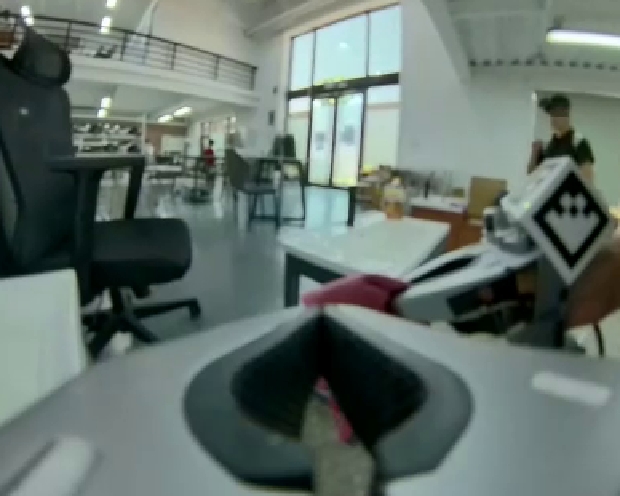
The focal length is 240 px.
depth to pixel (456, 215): 161 cm.
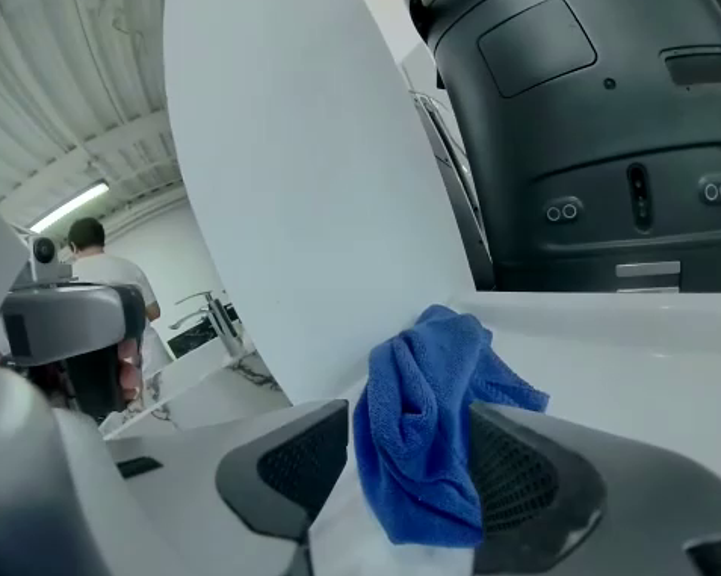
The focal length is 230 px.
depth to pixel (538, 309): 15 cm.
